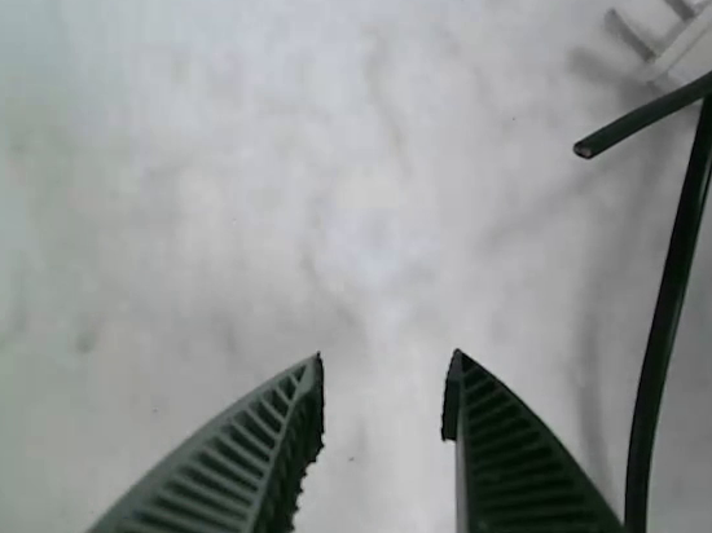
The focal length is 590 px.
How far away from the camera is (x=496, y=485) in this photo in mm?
91

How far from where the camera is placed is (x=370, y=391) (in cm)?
14.5

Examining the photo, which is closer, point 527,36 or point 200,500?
point 200,500

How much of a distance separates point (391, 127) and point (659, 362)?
0.271 ft

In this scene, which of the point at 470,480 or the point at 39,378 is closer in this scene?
the point at 470,480

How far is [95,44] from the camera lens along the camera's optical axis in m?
0.149

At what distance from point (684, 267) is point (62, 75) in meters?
0.159

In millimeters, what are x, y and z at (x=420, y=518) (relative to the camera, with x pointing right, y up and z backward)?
(16, -62, -145)

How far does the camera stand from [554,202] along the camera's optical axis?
138 mm

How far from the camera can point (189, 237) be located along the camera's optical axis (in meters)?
0.149

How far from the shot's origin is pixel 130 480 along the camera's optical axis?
0.504 ft

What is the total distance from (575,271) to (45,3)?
0.148m

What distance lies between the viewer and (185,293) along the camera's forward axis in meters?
0.149

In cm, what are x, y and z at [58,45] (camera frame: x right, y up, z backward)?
(-7.7, 5.7, -15.1)

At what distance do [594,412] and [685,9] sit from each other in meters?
0.094

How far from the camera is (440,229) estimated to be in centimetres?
14.1

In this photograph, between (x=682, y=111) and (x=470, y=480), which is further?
(x=682, y=111)

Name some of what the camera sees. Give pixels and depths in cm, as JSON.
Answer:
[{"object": "white two-prong plug", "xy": [668, 26], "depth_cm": 13.4}]
